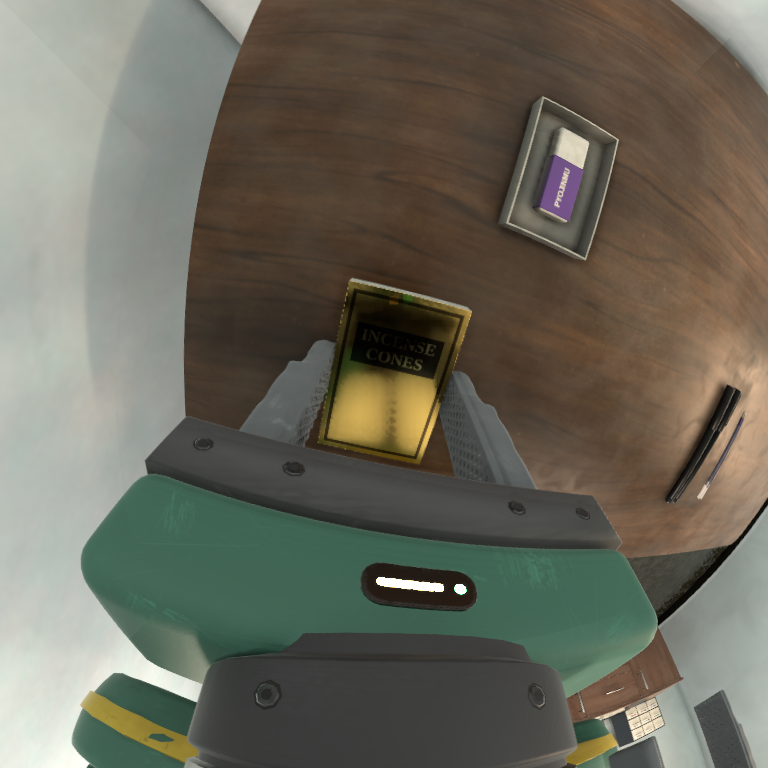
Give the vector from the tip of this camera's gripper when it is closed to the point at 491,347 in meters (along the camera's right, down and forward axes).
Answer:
(0.070, -0.021, 0.038)

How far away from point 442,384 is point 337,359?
0.186 feet

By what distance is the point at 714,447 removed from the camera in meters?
0.261

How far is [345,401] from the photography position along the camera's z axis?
18.5 centimetres

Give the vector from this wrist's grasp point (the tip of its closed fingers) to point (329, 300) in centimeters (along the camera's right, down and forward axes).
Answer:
(-3.8, -4.9, 2.7)

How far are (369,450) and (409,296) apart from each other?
9.1cm

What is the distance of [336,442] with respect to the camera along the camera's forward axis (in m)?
0.196

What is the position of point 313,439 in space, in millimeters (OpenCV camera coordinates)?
(-54, 42, 256)

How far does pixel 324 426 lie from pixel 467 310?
100 mm

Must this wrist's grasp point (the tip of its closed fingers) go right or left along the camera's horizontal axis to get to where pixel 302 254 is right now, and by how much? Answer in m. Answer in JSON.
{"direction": "left", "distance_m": 0.054}

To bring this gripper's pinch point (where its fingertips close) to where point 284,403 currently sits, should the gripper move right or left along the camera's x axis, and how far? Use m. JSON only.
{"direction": "left", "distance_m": 0.036}

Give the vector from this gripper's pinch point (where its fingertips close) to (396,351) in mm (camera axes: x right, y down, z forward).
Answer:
(4, -12, -13)

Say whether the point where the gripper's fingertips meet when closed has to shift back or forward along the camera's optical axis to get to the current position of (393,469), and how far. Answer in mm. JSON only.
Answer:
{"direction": "back", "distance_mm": 110}

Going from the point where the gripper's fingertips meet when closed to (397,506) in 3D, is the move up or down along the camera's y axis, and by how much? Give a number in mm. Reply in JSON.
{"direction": "down", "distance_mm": 28}

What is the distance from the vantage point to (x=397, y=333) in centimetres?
16.9

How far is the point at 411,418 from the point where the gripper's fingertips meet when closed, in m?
0.027

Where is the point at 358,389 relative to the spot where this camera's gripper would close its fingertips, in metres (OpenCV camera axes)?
(-0.016, 0.007, -0.004)

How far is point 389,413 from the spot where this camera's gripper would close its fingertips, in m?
0.020

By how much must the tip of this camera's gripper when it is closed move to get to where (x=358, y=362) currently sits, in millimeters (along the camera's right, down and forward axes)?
(-16, -7, -10)

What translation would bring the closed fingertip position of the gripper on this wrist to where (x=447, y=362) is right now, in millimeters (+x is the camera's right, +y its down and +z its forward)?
(30, -7, -11)
